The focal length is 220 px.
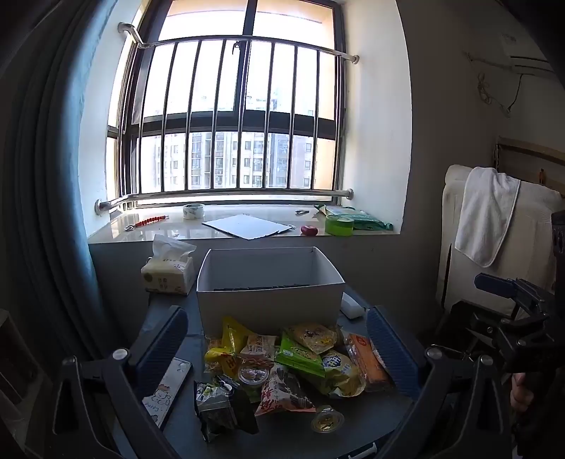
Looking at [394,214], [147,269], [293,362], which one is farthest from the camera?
[394,214]

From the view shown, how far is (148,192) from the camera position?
929mm

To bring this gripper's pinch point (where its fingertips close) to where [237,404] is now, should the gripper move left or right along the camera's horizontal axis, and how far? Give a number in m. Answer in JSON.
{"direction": "left", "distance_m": 0.051}

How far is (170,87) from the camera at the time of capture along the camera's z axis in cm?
76.3

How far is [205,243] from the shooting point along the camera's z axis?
2.049ft

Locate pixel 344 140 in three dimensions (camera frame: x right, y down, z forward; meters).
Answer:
(0.386, -0.608, 1.121)

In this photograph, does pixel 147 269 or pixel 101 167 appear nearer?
pixel 147 269

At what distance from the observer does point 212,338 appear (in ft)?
1.18

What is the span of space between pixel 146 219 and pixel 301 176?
0.78 m

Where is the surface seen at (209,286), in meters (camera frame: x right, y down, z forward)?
(-0.175, 0.107, 0.531)

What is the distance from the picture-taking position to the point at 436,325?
111.1 centimetres

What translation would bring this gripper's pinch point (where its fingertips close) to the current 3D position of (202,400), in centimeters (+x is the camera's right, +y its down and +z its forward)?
(-10.1, 17.2, 9.0)

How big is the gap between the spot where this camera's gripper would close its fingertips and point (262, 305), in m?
0.28

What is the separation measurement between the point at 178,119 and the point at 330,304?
1044 millimetres

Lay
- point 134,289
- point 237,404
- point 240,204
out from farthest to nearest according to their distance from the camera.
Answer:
point 240,204, point 134,289, point 237,404

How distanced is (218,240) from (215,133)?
0.59m

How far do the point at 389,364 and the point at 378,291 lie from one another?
0.90 m

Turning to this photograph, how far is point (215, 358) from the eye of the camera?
28.6cm

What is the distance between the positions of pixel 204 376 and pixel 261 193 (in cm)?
88.7

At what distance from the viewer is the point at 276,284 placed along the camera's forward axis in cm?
60.4

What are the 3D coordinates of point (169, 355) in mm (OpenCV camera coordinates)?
(-49, 49, 79)

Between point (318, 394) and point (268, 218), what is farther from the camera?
point (268, 218)

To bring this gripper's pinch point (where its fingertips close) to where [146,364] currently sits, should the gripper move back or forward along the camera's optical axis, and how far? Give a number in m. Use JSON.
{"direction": "back", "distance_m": 0.070}

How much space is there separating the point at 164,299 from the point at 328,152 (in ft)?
3.57

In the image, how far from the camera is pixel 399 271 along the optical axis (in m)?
0.86

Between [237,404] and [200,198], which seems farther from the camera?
[200,198]

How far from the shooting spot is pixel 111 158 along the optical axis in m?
0.73
